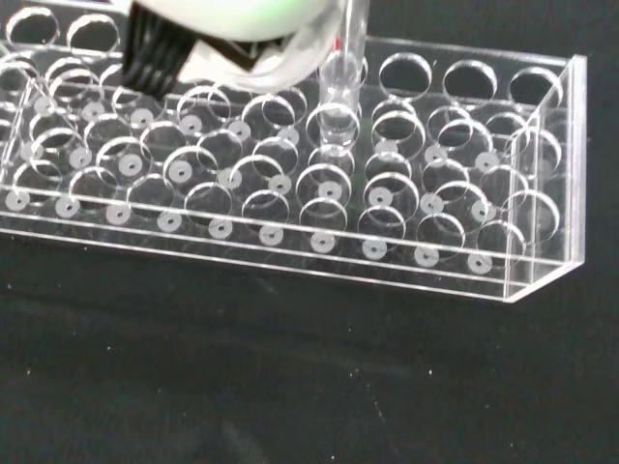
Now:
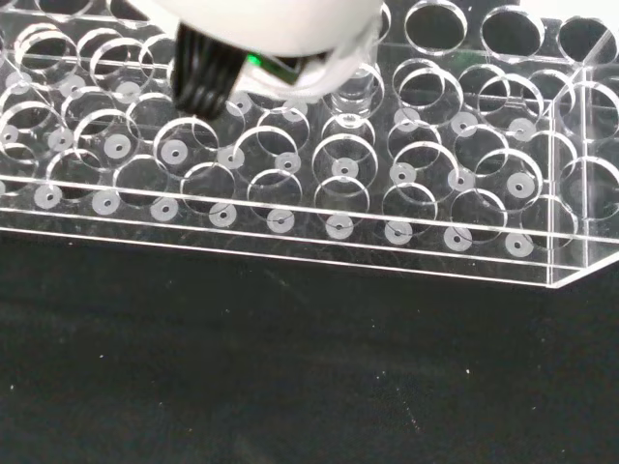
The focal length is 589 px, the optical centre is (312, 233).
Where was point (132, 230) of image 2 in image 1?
[139, 239]
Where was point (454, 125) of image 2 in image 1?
[427, 156]
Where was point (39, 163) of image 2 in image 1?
[63, 179]
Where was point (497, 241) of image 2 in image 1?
[459, 259]
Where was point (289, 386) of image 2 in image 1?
[273, 379]
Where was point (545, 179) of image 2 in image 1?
[500, 207]
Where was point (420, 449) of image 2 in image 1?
[385, 438]
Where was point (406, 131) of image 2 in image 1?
[382, 161]
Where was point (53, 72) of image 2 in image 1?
[79, 100]
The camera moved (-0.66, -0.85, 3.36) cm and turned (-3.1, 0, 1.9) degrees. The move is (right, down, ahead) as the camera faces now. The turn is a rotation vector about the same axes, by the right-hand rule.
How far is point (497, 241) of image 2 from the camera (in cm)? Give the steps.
Same point in image 1: (459, 259)
Lens distortion: small
Corrected for the turn = (459, 259) rotated by (3.1, 0, -1.9) degrees = (459, 222)
Disparity in x = 459 - 497 = -38 px
Pixels from centre = 459 - 312 = 147 px
Depth = (focal length * move right - pixels from centre * move ahead) / disparity = (589 * (-0.66) - 147 * 3.36) / (-38) = (-388.74 - 493.92) / (-38) = -882.66 / (-38) = 23.2 cm
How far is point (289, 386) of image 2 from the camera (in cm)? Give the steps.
Same point in image 1: (273, 379)
Lens distortion: small
Corrected for the turn = (273, 379) rotated by (3.1, 0, -1.9) degrees = (278, 347)
Disparity in y = 347 - 386 = -39 px
Pixels from centre = 347 - 233 = 114 px
Depth = (focal length * move down - pixels from centre * move ahead) / disparity = (589 * (-0.85) - 114 * 3.36) / (-39) = (-500.65 - 383.04) / (-39) = -883.69 / (-39) = 22.7 cm
